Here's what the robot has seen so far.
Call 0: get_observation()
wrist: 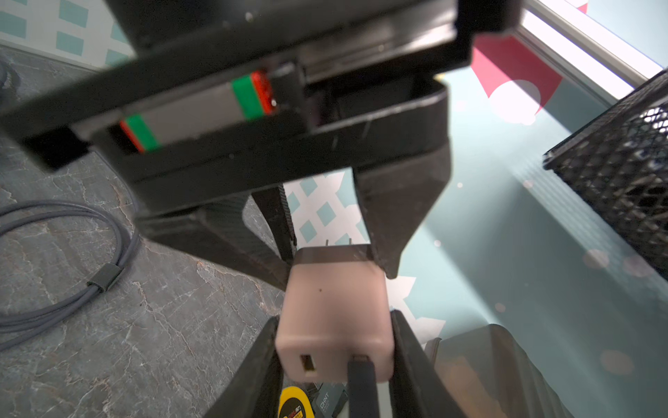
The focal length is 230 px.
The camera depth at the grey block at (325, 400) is 11.0 inches.
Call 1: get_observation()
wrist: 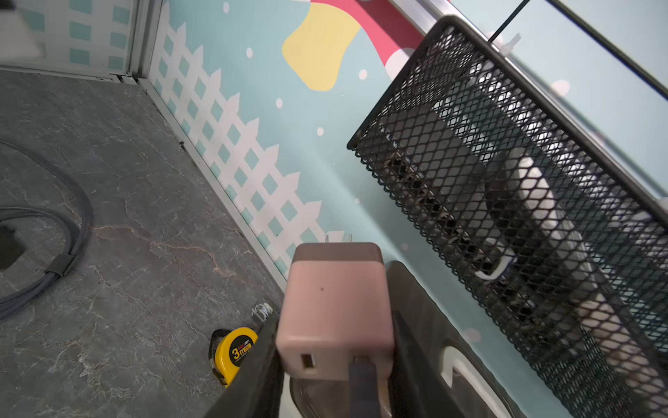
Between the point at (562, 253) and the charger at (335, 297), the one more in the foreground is the charger at (335, 297).
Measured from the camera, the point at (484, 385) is 10.5 inches away.
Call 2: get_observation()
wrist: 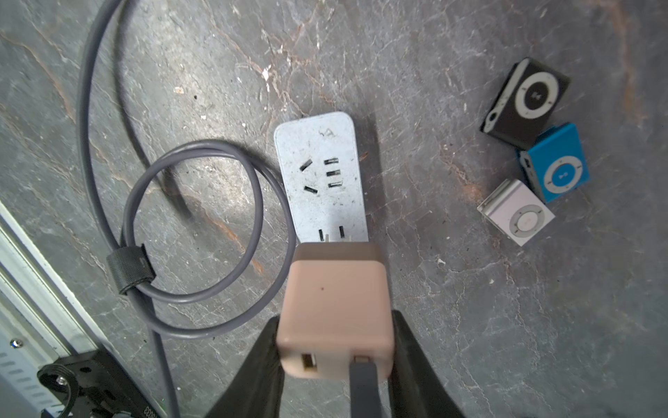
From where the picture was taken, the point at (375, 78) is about 5.5 inches away.
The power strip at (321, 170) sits 5.2 inches from the camera.
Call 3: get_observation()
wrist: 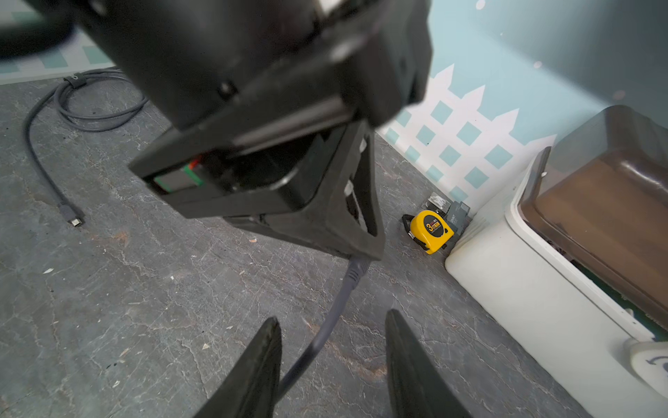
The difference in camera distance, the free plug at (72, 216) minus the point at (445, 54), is -5.6 inches.
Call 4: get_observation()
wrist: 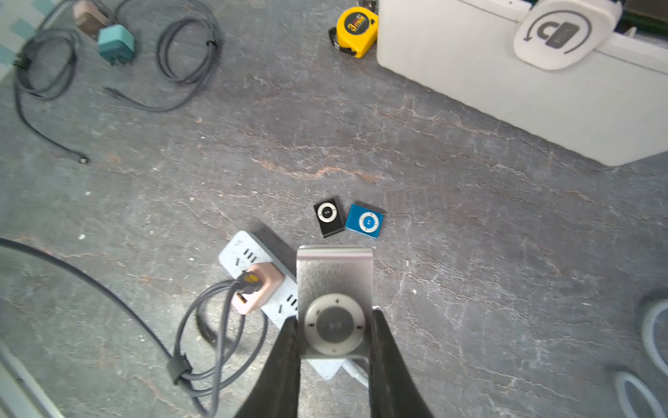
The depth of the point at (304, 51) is 13.9 inches.
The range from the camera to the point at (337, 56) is 13.6 inches.
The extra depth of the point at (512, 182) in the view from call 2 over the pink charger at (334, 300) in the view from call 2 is 2.7 inches.
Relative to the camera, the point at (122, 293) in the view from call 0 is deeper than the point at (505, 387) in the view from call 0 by 2.3 inches.
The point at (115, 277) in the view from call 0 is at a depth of 9.1 inches.
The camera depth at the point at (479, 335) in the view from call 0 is 9.6 inches.
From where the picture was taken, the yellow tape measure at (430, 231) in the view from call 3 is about 13.6 inches away.
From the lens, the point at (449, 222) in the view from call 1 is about 5.4 inches away.
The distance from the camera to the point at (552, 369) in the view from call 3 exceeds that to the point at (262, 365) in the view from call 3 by 8.4 inches.
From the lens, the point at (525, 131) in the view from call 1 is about 4.2 inches away.
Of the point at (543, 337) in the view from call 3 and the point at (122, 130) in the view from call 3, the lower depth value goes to the point at (543, 337) in the view from call 3.
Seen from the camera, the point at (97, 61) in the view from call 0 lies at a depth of 16.6 inches.
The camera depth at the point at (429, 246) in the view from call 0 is 12.3 inches.
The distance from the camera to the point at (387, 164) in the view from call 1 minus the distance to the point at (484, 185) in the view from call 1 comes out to 0.9 inches.
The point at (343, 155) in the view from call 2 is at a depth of 5.0 inches.
